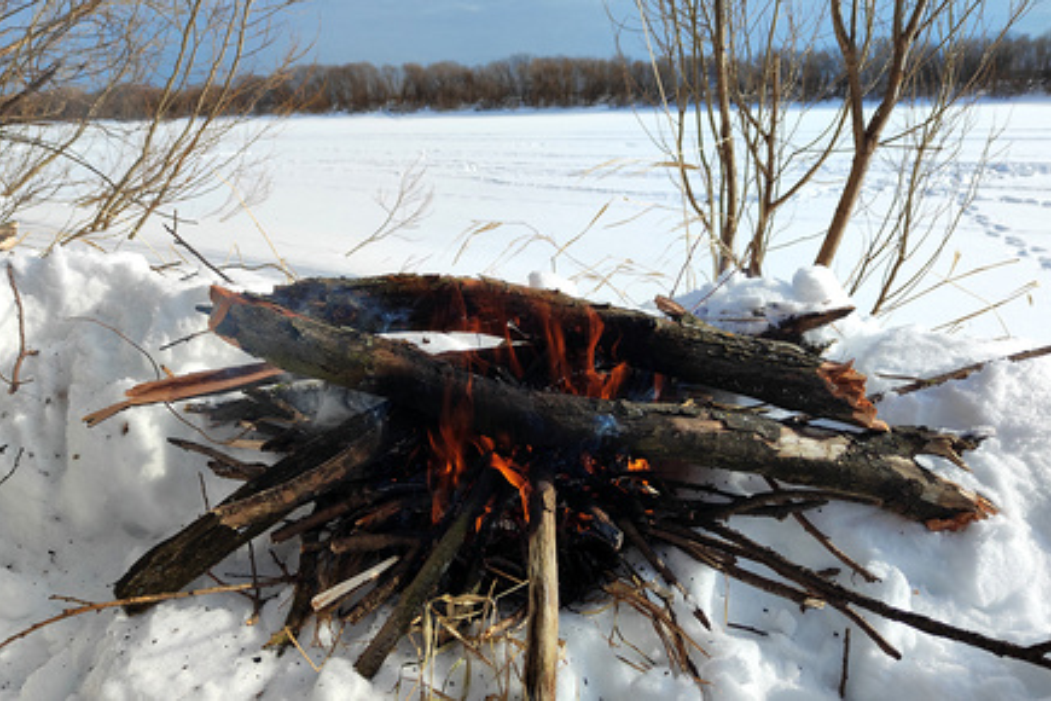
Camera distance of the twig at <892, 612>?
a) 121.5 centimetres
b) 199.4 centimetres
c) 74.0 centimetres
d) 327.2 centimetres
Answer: c
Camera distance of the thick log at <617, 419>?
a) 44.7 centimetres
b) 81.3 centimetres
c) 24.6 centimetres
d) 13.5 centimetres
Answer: b
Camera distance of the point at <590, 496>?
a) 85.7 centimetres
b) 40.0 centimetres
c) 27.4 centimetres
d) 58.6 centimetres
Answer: a
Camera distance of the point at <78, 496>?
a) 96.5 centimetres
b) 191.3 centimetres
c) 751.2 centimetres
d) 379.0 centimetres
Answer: a
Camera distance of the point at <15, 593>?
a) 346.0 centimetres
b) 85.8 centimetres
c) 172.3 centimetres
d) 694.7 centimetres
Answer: b
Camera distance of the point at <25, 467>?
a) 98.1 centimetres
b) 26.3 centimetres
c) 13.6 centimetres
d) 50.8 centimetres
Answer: a
